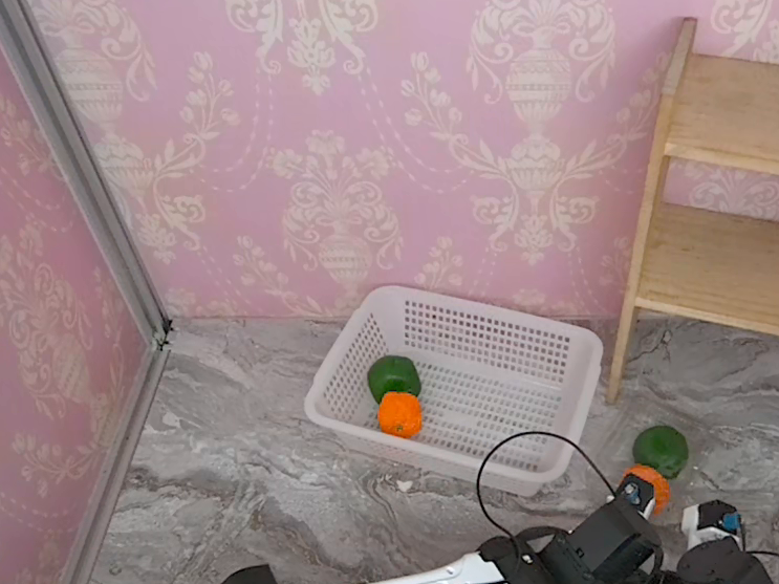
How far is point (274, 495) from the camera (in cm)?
103.6
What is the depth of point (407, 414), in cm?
104.8
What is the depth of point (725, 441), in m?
1.086
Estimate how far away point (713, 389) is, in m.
1.151
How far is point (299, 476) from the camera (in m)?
1.051
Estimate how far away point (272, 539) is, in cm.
99.2
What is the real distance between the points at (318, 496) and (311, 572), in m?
0.112
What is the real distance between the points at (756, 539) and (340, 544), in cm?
52.9
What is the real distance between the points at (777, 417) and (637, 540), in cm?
55.8
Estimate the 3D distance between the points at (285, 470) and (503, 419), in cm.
30.8
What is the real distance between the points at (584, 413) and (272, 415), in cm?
45.1
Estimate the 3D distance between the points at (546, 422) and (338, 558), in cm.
34.0
